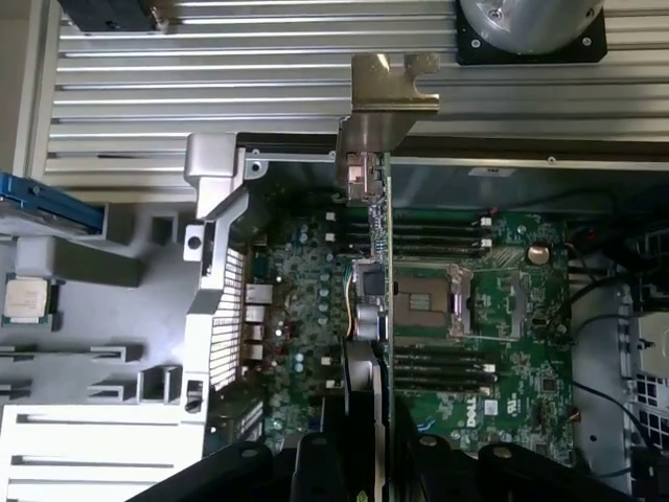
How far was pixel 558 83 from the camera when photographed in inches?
17.52

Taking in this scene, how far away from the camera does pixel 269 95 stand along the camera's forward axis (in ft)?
1.487

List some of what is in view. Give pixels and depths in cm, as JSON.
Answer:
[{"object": "CPU socket", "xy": [423, 303], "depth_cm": 39.3}, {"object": "motherboard", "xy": [522, 346], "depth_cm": 38.4}]

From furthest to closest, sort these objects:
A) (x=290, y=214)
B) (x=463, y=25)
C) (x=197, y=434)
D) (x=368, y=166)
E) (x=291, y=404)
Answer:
(x=463, y=25) → (x=290, y=214) → (x=291, y=404) → (x=197, y=434) → (x=368, y=166)

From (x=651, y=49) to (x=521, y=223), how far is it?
10.02 inches

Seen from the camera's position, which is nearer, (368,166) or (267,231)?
(368,166)

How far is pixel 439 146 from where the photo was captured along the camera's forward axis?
259 millimetres

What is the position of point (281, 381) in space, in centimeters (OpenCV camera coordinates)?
(-4.9, 11.9, 39.2)

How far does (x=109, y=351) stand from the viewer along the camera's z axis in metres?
0.389

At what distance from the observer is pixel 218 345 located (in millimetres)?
310

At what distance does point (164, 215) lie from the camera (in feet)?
1.293

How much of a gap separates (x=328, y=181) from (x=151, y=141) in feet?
0.767

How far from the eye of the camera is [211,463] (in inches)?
3.69

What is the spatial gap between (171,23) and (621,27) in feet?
1.649

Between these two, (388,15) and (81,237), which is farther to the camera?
(388,15)

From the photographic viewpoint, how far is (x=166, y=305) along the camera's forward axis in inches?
16.49

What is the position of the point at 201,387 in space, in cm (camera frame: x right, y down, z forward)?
(-8.0, 7.9, 24.6)

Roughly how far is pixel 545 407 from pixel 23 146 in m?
0.606
